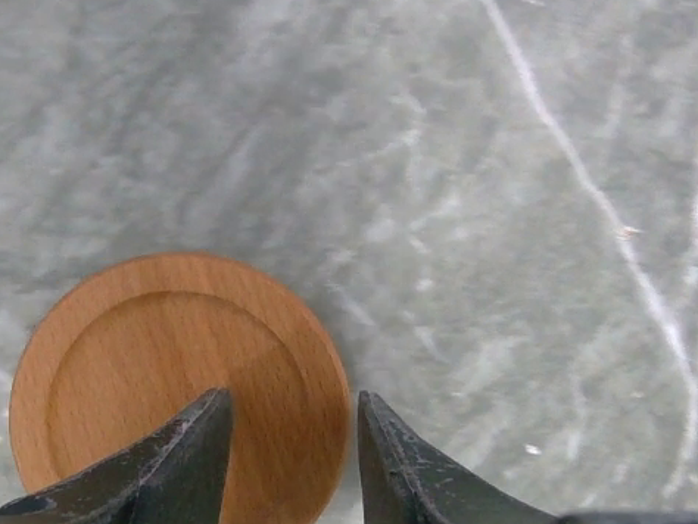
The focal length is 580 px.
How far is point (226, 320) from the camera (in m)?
0.149
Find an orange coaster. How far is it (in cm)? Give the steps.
Location: (159, 330)
Endpoints: (36, 329), (339, 475)
Size in pixels = sqrt((339 - 36)^2 + (475 - 329)^2) = 336 px
Physical size ≈ 8.7 cm
Depth = focal length * physical size / size in pixels = 580 * 8.7 / 336 = 15.0 cm
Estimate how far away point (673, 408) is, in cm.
16.8
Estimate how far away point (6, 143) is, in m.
0.151
